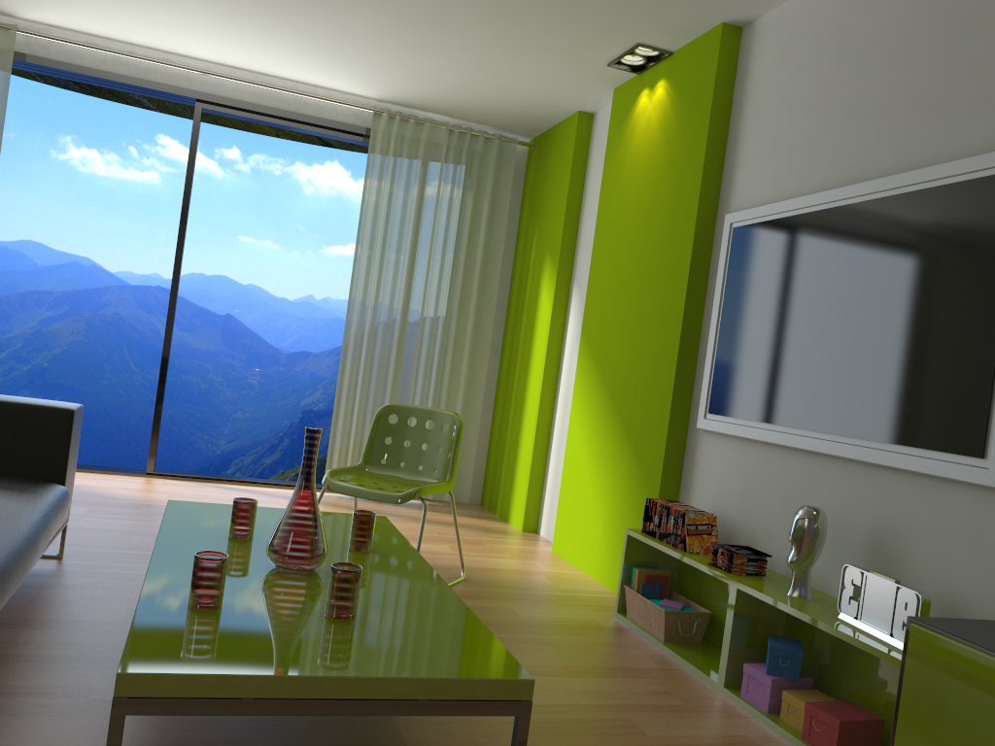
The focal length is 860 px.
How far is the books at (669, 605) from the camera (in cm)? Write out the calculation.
Endpoints: (650, 602), (693, 610)
Physical size ≈ 17.5 cm
Size in pixels = √((693 - 650)² + (610 - 602)²) = 44 px
Distance = focal length × physical size / size in pixels = 860 × 17.5 / 44 = 342.0 cm
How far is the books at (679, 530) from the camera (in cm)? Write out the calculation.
Endpoints: (644, 514), (717, 538)
Physical size ≈ 31.4 cm
Size in pixels = √((717 - 644)² + (538 - 514)²) = 77 px
Distance = focal length × physical size / size in pixels = 860 × 31.4 / 77 = 350.7 cm
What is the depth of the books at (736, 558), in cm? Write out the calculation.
Endpoints: (710, 554), (766, 565)
Physical size ≈ 20.5 cm
Size in pixels = √((766 - 710)² + (565 - 554)²) = 57 px
Distance = focal length × physical size / size in pixels = 860 × 20.5 / 57 = 309.3 cm
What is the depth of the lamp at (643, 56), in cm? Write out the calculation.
Endpoints: (607, 65), (672, 53)
Physical size ≈ 33.2 cm
Size in pixels = √((672 - 607)² + (65 - 53)²) = 66 px
Distance = focal length × physical size / size in pixels = 860 × 33.2 / 66 = 432.6 cm
